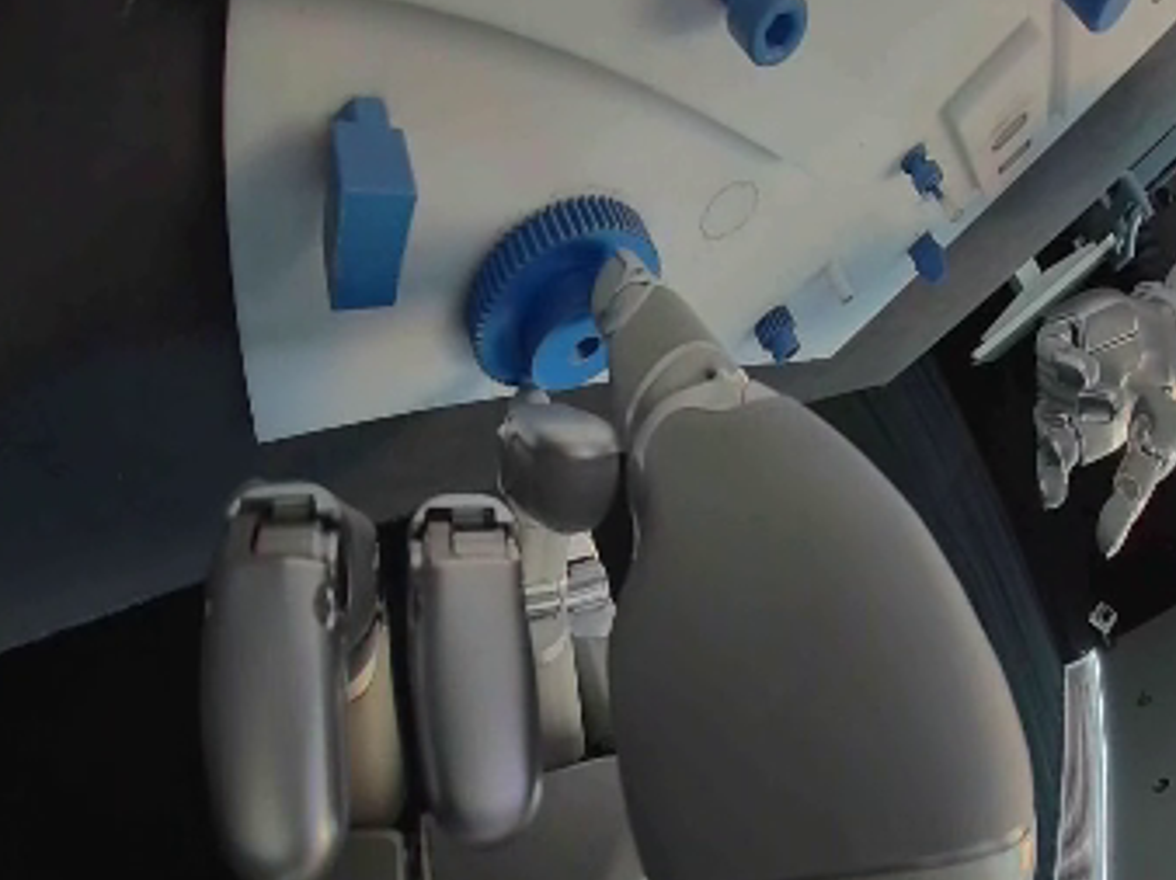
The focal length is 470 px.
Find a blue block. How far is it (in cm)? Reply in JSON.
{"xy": [367, 206], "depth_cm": 5.7}
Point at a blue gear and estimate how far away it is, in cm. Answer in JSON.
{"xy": [547, 293], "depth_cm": 11.6}
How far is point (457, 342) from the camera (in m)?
0.136
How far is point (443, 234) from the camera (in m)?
0.099
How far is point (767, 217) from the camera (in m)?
0.164
